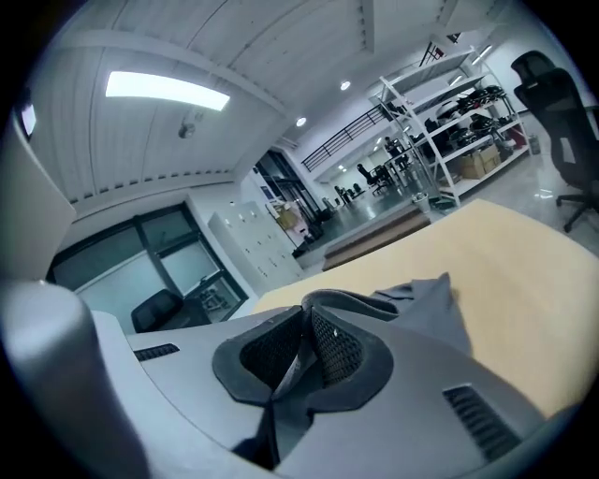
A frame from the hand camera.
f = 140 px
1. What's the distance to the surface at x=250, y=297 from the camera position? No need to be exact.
236 centimeters
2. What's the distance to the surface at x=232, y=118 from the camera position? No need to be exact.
161 centimeters
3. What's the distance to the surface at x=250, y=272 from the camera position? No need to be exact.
207 centimeters
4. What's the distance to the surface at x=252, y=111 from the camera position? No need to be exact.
171 centimeters
